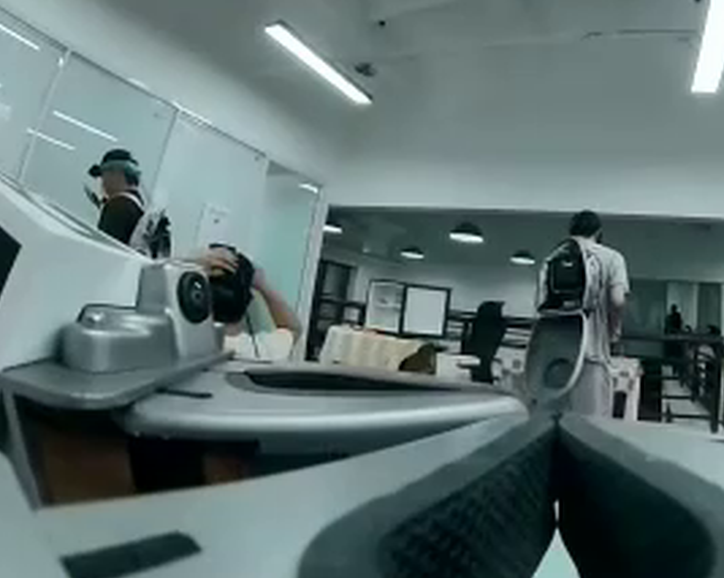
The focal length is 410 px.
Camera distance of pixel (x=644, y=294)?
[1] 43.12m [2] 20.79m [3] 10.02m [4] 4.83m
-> 4
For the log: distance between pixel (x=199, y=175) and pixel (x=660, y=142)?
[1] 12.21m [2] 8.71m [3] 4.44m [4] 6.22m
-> 3
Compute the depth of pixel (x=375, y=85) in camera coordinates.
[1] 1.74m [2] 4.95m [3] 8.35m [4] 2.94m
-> 2
